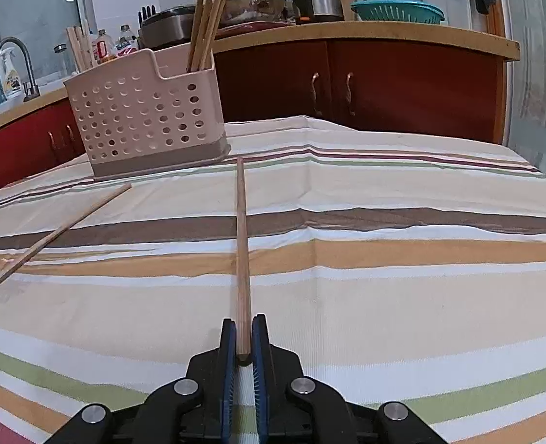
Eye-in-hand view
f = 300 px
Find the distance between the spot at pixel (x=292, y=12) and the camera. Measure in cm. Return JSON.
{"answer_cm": 98.4}
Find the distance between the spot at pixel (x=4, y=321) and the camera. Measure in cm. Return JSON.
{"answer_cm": 13.6}
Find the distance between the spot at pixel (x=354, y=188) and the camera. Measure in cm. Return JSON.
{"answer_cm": 24.1}
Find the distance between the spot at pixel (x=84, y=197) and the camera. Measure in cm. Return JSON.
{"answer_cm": 30.3}
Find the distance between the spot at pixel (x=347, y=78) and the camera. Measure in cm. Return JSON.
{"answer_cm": 60.1}
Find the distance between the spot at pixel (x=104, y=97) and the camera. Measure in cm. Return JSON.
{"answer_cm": 28.5}
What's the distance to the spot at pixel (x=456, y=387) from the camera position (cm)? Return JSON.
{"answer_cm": 9.1}
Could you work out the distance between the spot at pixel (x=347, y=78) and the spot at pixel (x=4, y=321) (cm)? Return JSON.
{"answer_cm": 70.1}
